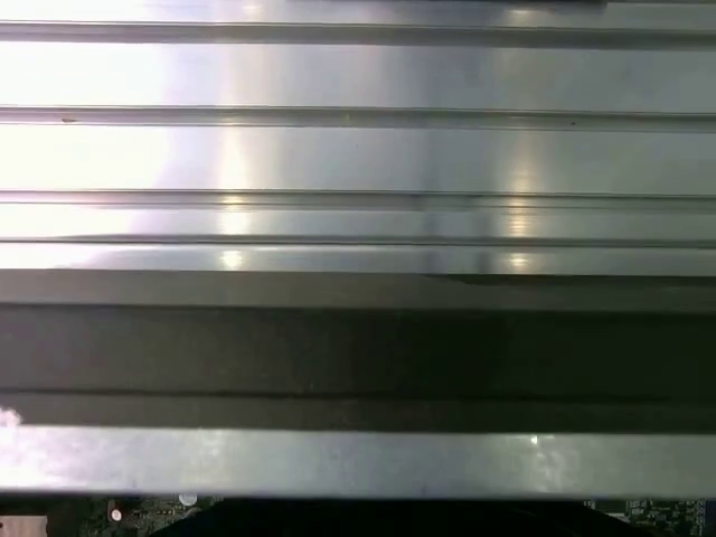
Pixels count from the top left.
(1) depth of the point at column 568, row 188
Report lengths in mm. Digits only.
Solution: 202
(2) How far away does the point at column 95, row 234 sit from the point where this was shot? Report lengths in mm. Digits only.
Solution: 206
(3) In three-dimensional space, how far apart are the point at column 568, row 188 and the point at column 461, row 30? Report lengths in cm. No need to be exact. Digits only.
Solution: 9
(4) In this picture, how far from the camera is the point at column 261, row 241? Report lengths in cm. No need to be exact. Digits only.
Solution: 21
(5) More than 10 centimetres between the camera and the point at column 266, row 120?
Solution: yes
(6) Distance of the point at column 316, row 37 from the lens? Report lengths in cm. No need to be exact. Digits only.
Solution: 20
